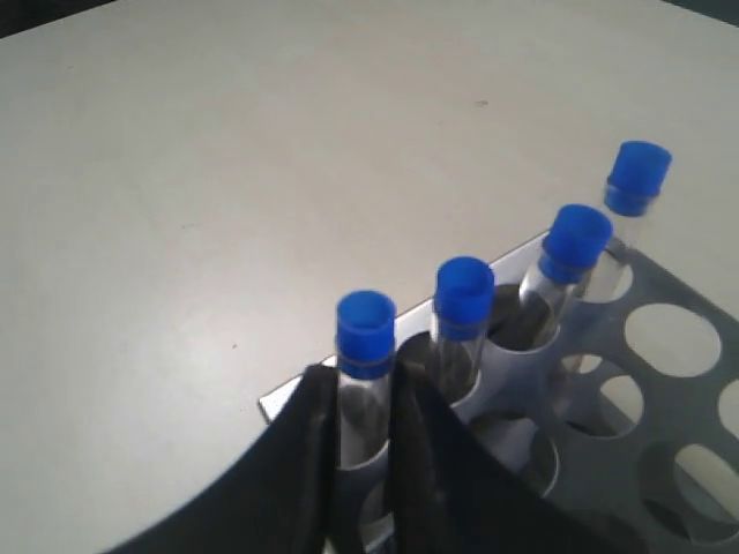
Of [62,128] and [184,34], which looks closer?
[62,128]

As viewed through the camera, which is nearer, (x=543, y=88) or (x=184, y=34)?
(x=543, y=88)

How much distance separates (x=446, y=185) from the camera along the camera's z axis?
32.7cm

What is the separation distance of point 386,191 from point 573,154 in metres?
0.111

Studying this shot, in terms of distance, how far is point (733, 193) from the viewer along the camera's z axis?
0.964 ft

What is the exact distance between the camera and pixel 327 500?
96 millimetres

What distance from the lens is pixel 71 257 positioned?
1.055 ft

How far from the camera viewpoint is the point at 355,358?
0.102 m

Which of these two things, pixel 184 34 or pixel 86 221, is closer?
pixel 86 221

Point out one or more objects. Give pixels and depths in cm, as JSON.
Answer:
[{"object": "silver rack", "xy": [681, 404], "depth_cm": 12.9}]

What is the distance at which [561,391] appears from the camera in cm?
13.8

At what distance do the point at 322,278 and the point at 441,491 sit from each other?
0.714 feet

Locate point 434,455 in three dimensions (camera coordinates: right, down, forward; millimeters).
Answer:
(10, 29, 82)

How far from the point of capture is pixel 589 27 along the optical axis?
0.436 m

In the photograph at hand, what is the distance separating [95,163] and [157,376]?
196 mm

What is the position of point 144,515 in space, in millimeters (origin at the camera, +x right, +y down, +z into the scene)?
(-83, 98, 214)

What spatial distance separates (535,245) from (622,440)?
0.196 feet

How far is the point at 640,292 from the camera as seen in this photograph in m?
0.151
